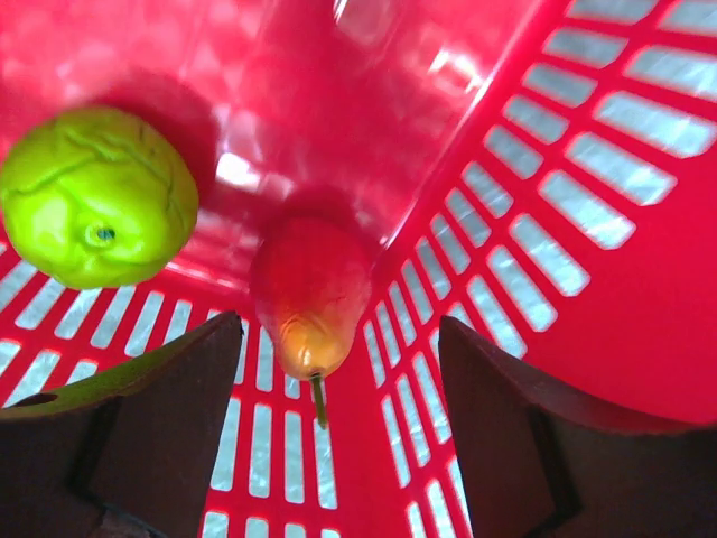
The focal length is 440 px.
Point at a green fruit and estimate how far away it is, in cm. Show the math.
Pixel: (101, 201)
Opposite edges: (33, 262), (160, 135)
Apparent size = sqrt((160 - 33)^2 + (262 - 135)^2) = 180 px
Physical size ≈ 6.6 cm
Depth = focal length * physical size / apparent size = 440 * 6.6 / 180 = 16.1 cm
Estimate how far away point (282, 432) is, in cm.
19.8
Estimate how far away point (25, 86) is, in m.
0.178
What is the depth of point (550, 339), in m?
0.137
